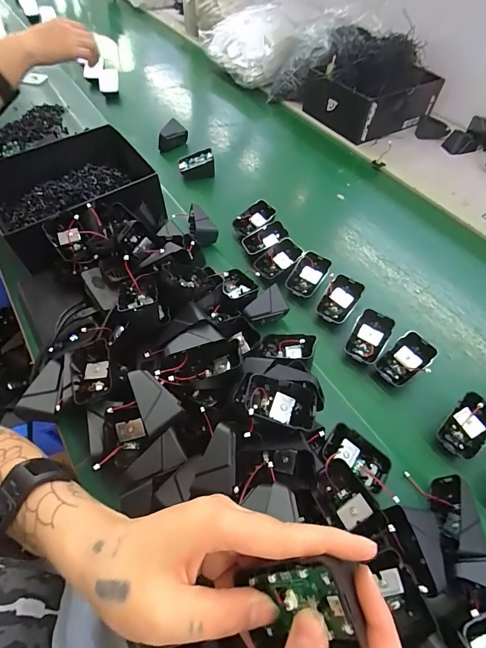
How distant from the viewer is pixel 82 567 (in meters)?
0.193

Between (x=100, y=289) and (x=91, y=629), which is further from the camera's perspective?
(x=100, y=289)

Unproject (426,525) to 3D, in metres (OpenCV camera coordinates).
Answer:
(0.168, 0.184, 0.327)

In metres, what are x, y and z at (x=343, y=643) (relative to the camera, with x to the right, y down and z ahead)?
(0.047, 0.149, 0.166)

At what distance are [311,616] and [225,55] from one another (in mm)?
1130

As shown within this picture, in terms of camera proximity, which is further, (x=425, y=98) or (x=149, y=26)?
(x=149, y=26)

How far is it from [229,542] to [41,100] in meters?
1.029

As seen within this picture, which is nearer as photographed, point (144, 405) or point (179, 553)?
point (179, 553)

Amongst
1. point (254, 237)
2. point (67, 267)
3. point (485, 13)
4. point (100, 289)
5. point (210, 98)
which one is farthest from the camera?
point (210, 98)

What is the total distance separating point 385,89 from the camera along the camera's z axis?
2.441 feet

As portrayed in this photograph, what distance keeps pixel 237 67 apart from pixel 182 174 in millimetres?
435

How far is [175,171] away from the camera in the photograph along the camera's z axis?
0.698 metres

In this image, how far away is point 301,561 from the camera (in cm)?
17.7

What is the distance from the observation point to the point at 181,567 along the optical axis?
0.183m

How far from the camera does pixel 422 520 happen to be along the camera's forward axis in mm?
328

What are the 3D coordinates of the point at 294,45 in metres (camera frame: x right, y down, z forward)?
(0.123, -0.666, 0.854)

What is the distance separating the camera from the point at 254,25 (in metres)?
0.918

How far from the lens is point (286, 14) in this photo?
35.89 inches

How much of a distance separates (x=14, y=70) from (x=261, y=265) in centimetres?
60.2

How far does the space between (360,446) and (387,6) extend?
98.0 cm

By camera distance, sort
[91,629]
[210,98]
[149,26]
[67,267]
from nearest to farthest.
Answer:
[91,629] → [67,267] → [210,98] → [149,26]

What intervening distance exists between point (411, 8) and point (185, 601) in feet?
3.603

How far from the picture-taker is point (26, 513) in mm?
241
